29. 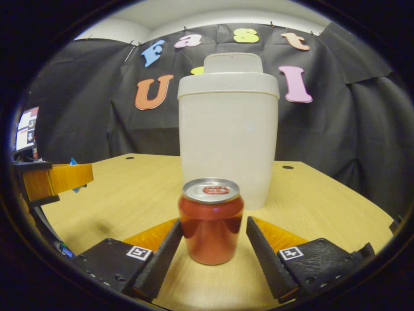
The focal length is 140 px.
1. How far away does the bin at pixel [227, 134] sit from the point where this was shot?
Around 23.4 centimetres
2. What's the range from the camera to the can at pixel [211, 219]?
Around 10.1 centimetres
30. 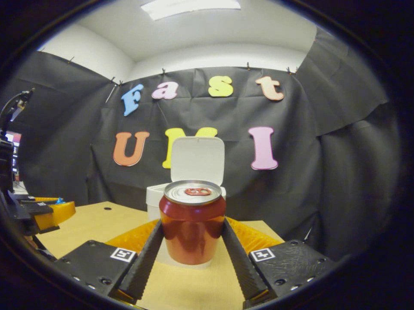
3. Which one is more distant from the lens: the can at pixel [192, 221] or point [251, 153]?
Point [251, 153]
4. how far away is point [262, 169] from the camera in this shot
Around 76.3 centimetres
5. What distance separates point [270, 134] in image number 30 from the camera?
Around 79.2 centimetres
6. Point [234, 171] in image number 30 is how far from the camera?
Around 79.2 centimetres
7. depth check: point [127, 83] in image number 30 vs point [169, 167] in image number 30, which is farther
Point [127, 83] in image number 30
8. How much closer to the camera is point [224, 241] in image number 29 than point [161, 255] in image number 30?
18.1 centimetres
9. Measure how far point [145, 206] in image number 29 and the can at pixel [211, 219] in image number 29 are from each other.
Around 22.5 centimetres
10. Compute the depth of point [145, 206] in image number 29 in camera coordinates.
Around 26.3 centimetres
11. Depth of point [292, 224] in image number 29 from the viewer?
Around 18.2 centimetres
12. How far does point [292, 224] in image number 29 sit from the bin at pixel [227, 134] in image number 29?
Around 22.4 centimetres
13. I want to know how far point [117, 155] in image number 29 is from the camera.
Around 93.6 centimetres
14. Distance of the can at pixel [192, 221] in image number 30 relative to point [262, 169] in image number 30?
Around 75.3 centimetres
